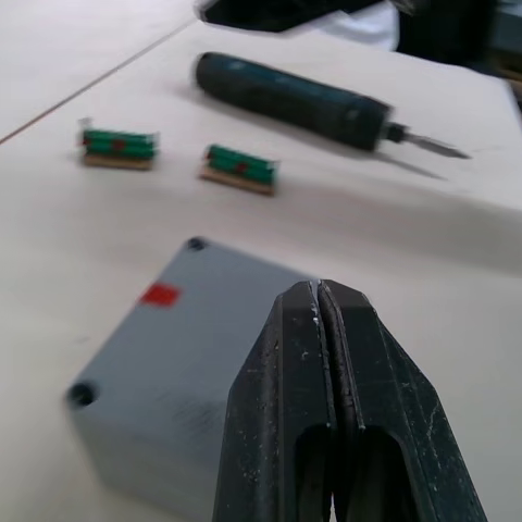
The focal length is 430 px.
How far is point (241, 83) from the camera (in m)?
0.349
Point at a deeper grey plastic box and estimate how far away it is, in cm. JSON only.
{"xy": [147, 402], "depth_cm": 11.7}
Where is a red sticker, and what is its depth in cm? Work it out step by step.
Location: (161, 294)
Opposite edges: (145, 291), (176, 299)
Span in the image = √((176 − 145)² + (299 − 291)²) = 32 px
Real span ≈ 1.1 cm
Depth = focal length × real span ÷ span in the image = 430 × 1.1 ÷ 32 = 14.8 cm
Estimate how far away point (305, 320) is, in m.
0.074
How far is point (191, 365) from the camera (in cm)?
12.7
